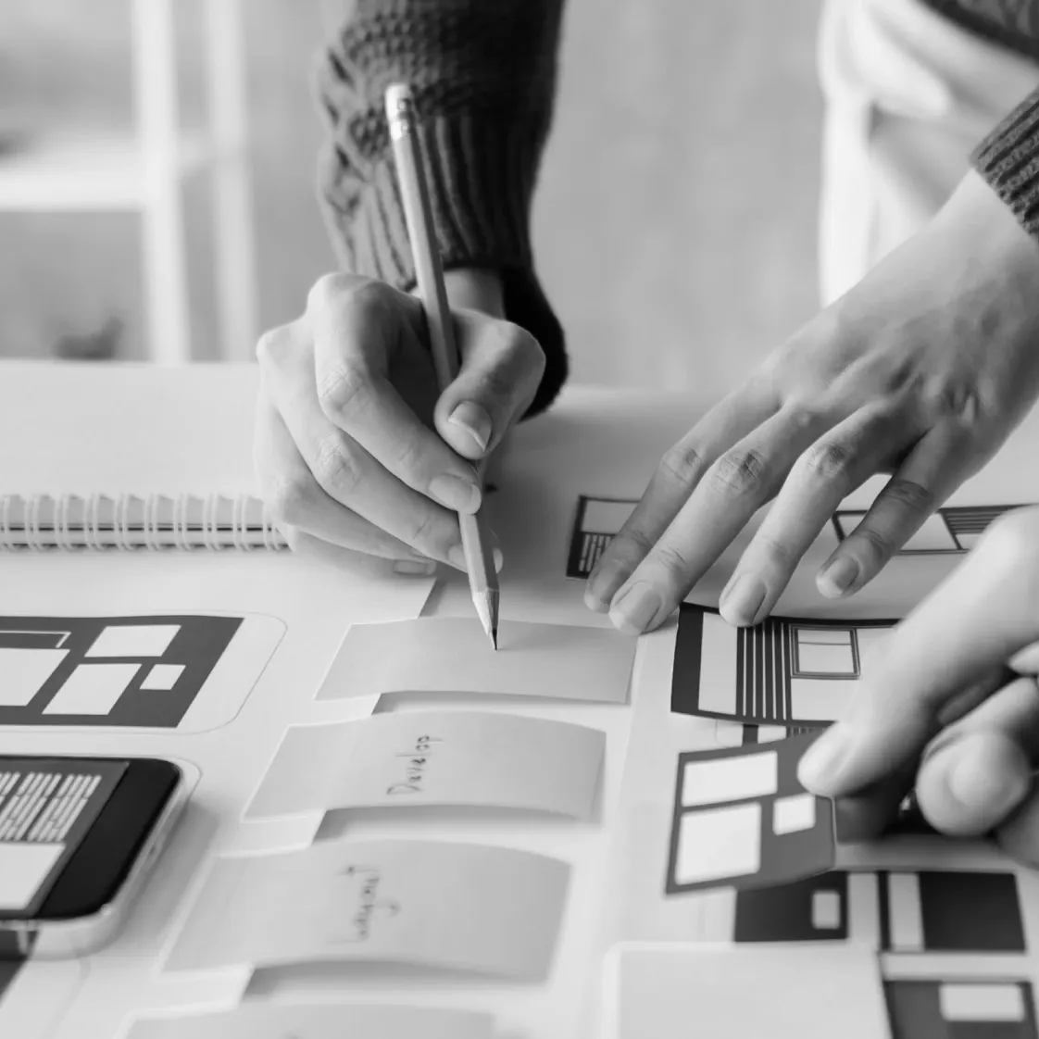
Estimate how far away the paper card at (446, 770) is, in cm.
62.3
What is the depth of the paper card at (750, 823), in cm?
56.2
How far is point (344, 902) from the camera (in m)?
0.535
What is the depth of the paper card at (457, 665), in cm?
71.6
